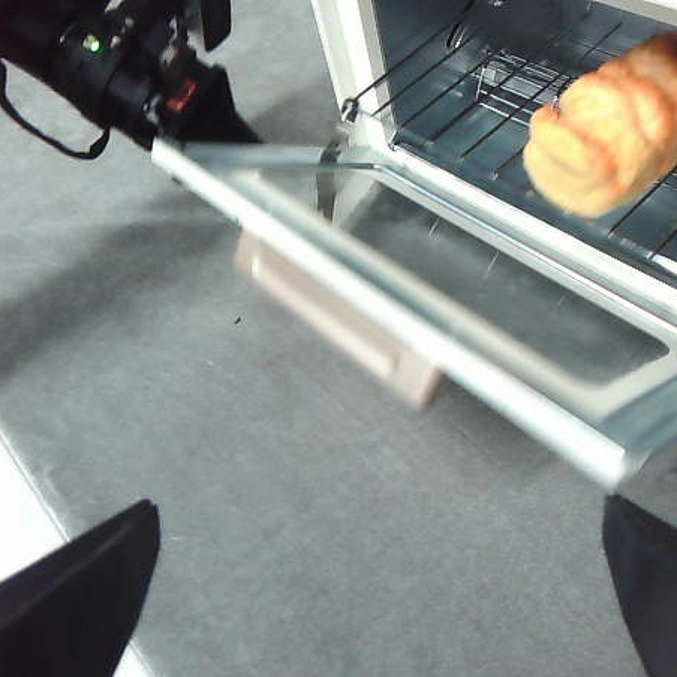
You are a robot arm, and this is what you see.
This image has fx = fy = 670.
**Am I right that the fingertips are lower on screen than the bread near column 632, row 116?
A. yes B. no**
A

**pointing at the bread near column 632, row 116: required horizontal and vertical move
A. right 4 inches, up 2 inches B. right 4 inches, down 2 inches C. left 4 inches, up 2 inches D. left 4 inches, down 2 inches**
A

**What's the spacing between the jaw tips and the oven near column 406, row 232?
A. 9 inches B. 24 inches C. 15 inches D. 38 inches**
C

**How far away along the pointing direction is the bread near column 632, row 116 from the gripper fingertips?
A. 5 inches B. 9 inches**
B

